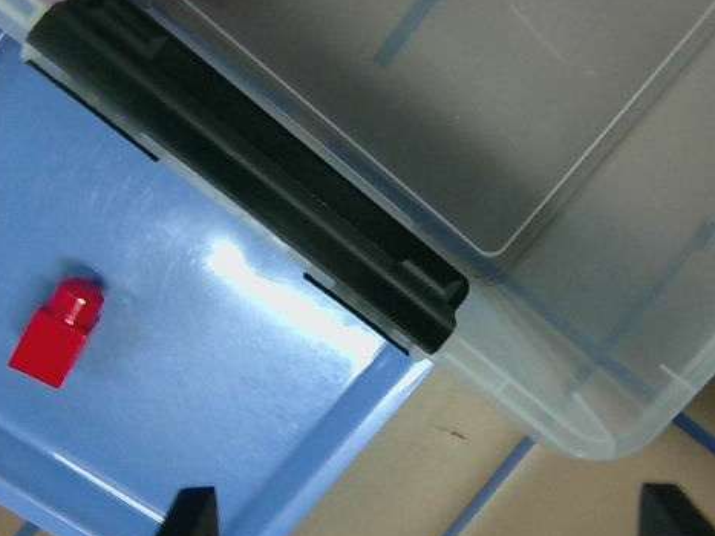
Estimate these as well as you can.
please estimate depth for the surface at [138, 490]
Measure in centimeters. Approx. 46.7 centimeters
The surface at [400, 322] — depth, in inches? Approx. 10.7 inches
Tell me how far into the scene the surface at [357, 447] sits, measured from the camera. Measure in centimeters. Approx. 45.0 centimeters
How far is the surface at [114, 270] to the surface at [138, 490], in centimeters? Approx. 14.7 centimeters
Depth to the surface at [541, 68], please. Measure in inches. Approx. 16.7 inches
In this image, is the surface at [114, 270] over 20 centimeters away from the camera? Yes
